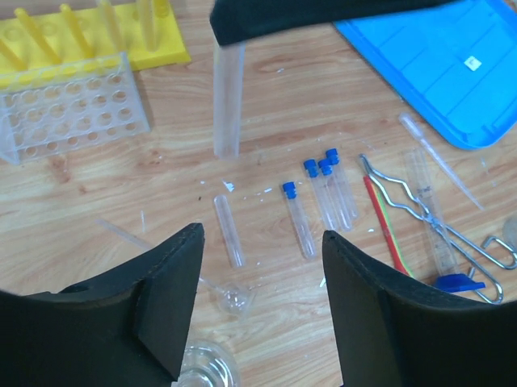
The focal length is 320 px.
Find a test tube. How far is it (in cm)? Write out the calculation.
Pixel: (299, 217)
Edges: (288, 182), (311, 259)
Size in the image = √((311 − 288)² + (259 − 182)²) = 80 px
Physical size ≈ 8.5 cm
Depth = focal length × physical size / size in the image = 320 × 8.5 / 80 = 34.0 cm
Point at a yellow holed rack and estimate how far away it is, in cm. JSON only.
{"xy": [77, 35], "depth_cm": 29.2}
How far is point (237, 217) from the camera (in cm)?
33.2
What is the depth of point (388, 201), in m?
0.37
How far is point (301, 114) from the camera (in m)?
0.37
